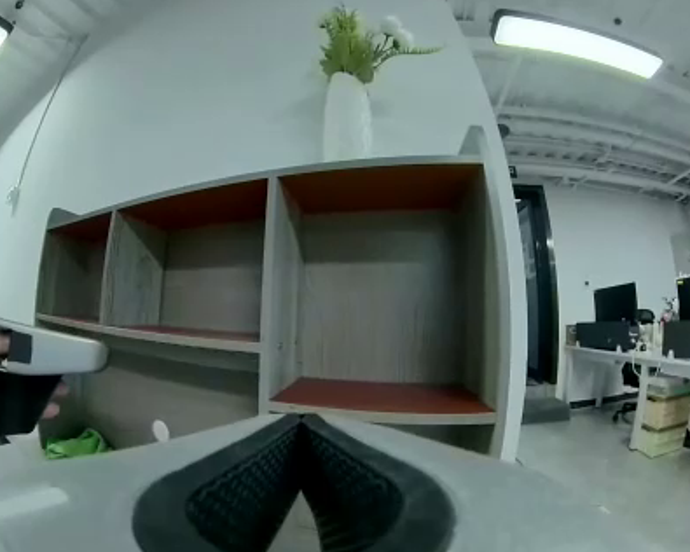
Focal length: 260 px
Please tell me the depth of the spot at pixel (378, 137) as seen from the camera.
44.1 centimeters
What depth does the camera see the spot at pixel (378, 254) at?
40.4 centimeters
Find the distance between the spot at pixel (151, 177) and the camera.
50.7 centimeters
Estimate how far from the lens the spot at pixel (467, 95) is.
43.2 centimeters
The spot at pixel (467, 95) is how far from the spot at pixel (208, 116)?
54.8 centimeters
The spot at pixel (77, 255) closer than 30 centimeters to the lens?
no
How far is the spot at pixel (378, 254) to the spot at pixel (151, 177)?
55.4 centimeters
